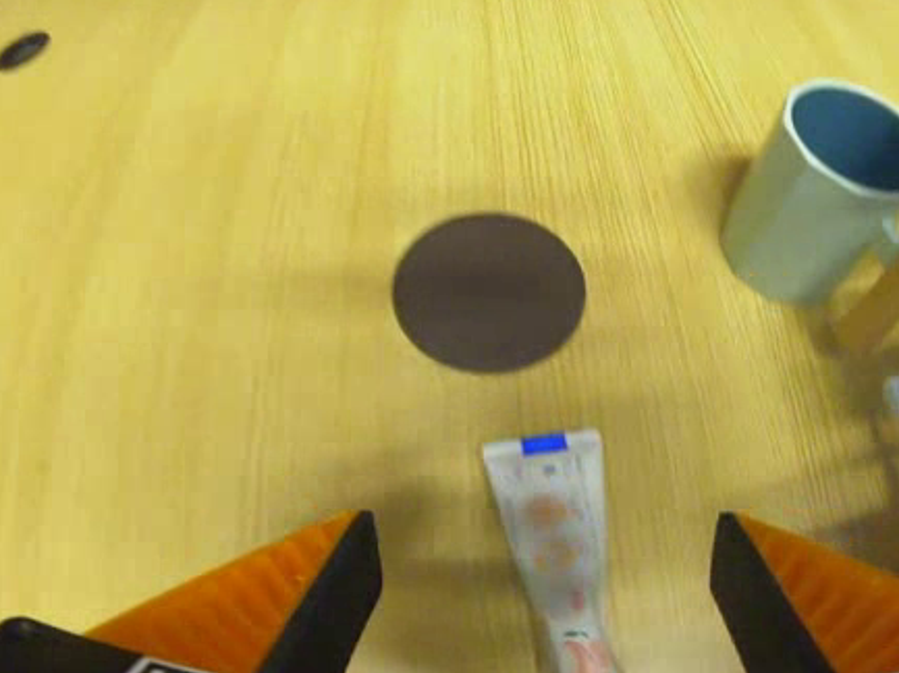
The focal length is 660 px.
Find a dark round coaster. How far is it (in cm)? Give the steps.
Location: (491, 281)
Opposite edges: (393, 292), (584, 292)
Span in the image = 584 - 393 = 191 px
Real span ≈ 10.1 cm
Depth = focal length × real span / span in the image = 660 × 10.1 / 191 = 34.9 cm
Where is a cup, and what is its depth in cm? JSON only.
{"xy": [841, 223], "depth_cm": 29.5}
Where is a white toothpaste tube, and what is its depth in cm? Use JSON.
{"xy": [555, 572], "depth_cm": 24.2}
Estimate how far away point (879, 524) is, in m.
0.280
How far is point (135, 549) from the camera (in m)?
0.237
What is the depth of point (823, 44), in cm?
53.3
